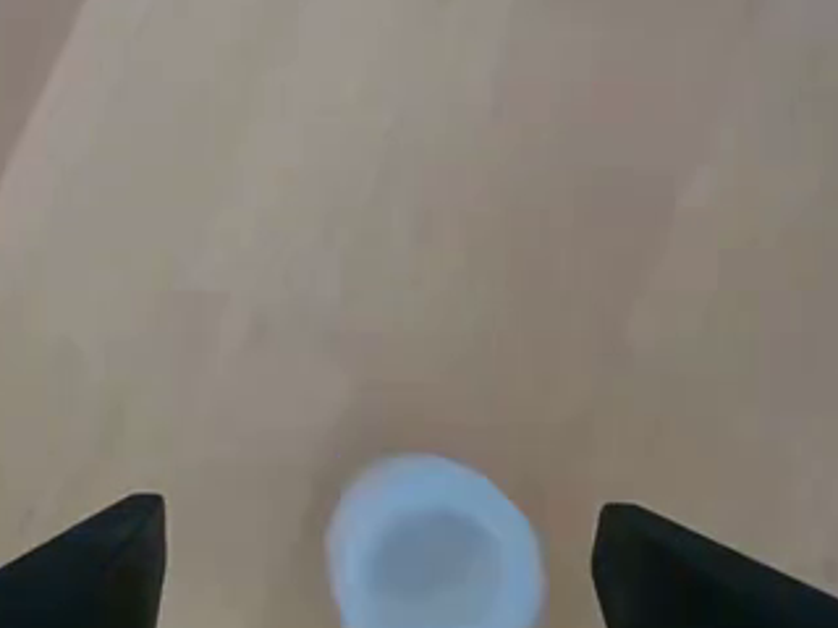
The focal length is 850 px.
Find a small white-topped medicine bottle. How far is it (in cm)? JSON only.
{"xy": [436, 569], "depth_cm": 18.1}
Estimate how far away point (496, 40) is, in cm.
18.9
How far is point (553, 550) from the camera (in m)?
0.185
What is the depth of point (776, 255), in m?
0.185
